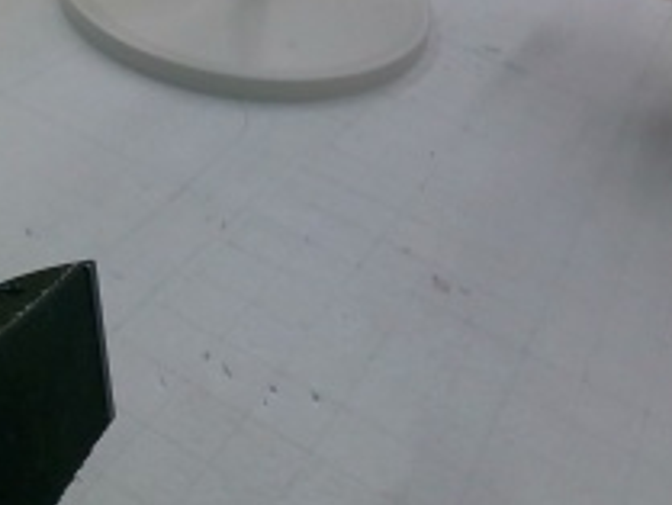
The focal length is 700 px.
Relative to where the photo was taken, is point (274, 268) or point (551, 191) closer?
point (274, 268)

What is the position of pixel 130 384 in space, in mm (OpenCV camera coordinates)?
(-65, 42, 225)

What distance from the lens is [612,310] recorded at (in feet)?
0.93

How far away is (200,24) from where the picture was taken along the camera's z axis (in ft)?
1.19

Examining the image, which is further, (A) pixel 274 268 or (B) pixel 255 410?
(A) pixel 274 268

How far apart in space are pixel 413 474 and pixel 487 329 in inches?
2.75

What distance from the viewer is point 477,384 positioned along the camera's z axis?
24.7 cm

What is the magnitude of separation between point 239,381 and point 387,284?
0.07m

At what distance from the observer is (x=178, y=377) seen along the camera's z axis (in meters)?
0.23

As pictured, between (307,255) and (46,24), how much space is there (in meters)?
0.20

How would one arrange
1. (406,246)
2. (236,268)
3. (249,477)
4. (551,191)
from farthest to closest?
(551,191), (406,246), (236,268), (249,477)

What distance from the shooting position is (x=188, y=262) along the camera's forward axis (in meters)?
0.27

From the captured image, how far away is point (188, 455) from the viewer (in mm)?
212

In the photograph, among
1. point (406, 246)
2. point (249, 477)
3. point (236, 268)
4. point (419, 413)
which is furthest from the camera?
point (406, 246)

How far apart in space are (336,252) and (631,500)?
0.455ft

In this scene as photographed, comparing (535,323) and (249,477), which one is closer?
(249,477)

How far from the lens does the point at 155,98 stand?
0.33m

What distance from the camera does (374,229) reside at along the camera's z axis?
29.3cm

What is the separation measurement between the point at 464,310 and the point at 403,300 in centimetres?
2.4

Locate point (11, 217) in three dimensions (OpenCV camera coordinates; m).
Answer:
(-0.121, -0.013, 0.267)

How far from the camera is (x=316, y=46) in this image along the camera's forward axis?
0.37 meters

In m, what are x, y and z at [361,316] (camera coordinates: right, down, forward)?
(0.010, 0.024, 0.259)

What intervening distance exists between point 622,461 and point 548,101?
222 mm
